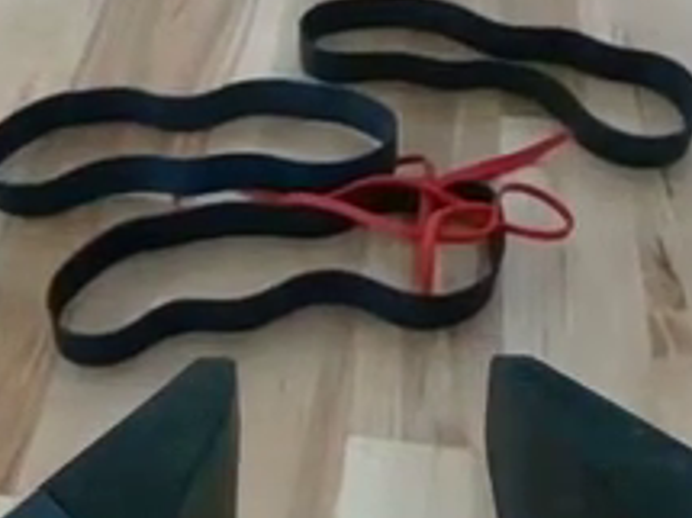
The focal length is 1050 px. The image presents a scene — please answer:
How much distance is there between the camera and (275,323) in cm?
32.1

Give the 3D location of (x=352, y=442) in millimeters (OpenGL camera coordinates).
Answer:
(1, -51, -294)

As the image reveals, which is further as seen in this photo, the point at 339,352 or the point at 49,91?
the point at 49,91

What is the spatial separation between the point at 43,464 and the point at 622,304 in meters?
0.181

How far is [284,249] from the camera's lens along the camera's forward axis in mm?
341

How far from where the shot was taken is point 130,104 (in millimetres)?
372

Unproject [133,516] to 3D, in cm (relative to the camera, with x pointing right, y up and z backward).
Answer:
(-1.4, -1.7, -6.9)

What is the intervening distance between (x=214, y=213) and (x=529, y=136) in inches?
4.80

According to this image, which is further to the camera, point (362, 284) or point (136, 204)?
point (136, 204)

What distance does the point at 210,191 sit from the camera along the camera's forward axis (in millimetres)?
352

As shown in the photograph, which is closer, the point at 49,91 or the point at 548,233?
the point at 548,233

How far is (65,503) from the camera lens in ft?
0.232

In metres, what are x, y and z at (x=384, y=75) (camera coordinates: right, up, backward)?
(0.014, 0.070, -0.396)

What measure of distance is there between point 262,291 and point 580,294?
0.100m

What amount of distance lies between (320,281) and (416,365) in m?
0.038

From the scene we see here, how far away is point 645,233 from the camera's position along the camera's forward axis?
35.2cm

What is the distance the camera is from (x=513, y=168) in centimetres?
35.2

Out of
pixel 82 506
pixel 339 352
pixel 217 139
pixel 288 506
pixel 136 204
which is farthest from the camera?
pixel 217 139

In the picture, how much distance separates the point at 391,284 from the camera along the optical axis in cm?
33.3

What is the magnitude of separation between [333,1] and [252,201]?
11.3 cm

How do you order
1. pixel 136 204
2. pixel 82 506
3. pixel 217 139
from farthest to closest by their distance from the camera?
pixel 217 139
pixel 136 204
pixel 82 506

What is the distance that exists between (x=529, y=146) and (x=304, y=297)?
9.1 centimetres

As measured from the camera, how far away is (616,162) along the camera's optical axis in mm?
373
